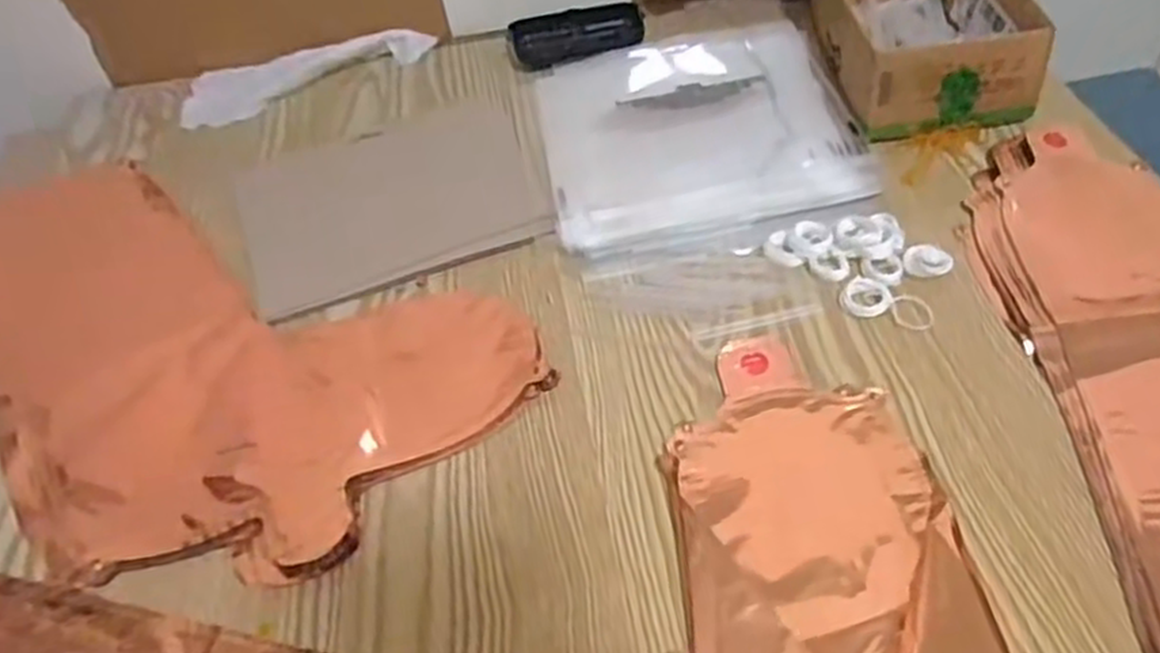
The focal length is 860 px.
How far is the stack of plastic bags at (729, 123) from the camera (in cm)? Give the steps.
Endpoints: (548, 169), (844, 103)
True size ≈ 22.0 cm
Apparent size = √((844 - 548)² + (169 - 103)²) = 303 px
Depth = focal length · true size / apparent size = 860 · 22.0 / 303 = 62.4 cm
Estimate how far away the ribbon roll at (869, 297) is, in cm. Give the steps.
Endpoints: (838, 298), (894, 298)
True size ≈ 3.2 cm
Apparent size = 894 - 838 = 56 px
Depth = focal length · true size / apparent size = 860 · 3.2 / 56 = 49.1 cm
